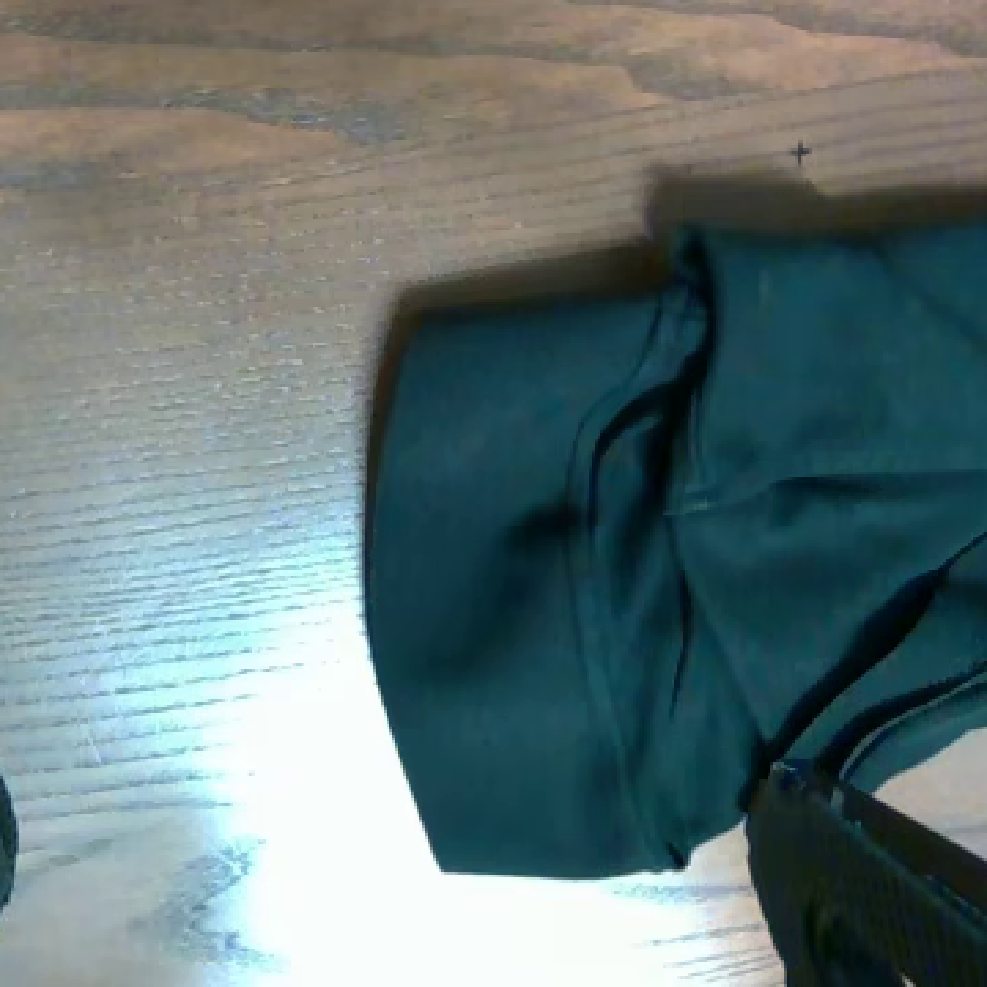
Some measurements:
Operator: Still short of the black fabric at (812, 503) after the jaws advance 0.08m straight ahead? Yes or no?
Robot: Yes.
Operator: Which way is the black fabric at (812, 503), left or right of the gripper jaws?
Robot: right
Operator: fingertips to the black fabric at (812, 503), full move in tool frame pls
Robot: Right: 0.126m / down: 0.045m / forward: 0.163m.
